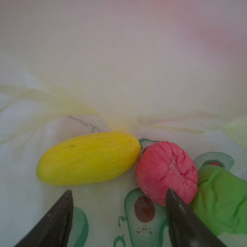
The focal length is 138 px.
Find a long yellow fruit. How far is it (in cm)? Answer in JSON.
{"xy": [88, 158], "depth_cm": 15.8}
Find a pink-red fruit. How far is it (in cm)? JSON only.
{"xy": [167, 171], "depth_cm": 15.7}
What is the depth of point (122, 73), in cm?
28.8
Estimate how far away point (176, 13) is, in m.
0.391
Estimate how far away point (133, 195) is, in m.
0.186
